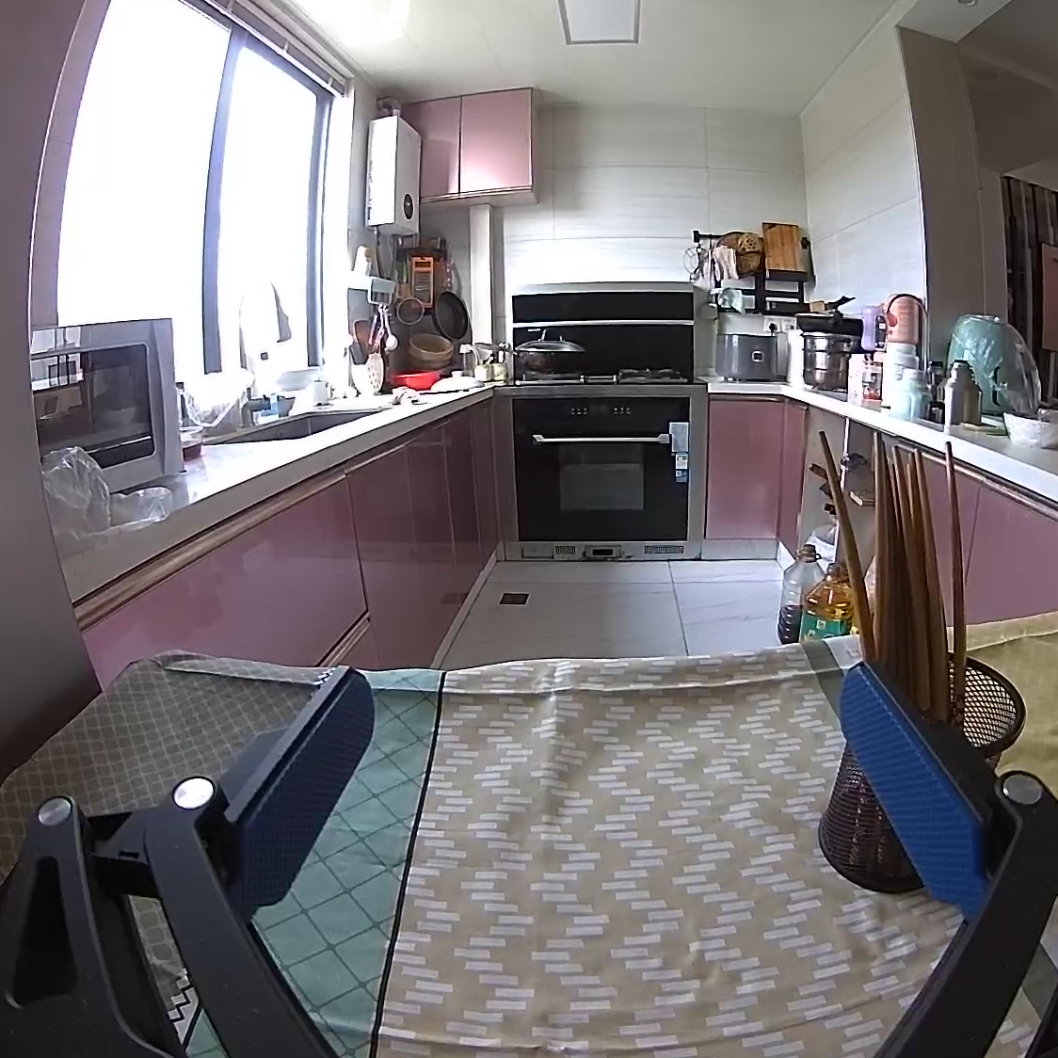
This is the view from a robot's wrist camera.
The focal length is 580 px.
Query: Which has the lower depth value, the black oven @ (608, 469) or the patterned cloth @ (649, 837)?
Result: The patterned cloth sits closer.
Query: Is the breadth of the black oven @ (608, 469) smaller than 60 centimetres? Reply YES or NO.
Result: NO
